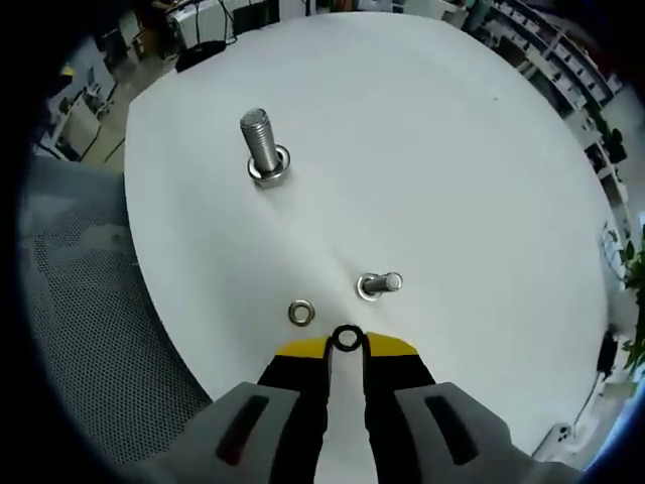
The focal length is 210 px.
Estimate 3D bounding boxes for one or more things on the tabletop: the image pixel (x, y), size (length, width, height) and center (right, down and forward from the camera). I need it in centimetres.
1. silver metal bolt: [268, 161], [3.5, 2.6, 6.8], [-4.1, -6.5, 14.6] cm

